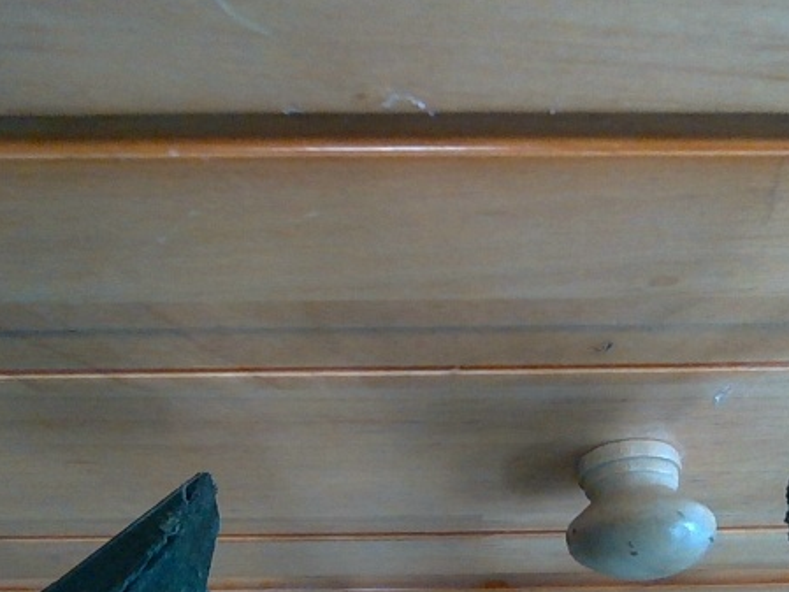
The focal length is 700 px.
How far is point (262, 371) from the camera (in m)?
0.098
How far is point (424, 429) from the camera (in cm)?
11.3
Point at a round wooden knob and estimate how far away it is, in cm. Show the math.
Position in the image: (640, 533)
Edges: (632, 581), (657, 441)
Apparent size = sqrt((657 - 632)**2 + (581 - 441)**2) = 142 px
Physical size ~ 2.5 cm
Distance = focal length * physical size / apparent size = 700 * 2.5 / 142 = 12.3 cm
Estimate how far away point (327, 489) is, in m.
0.131
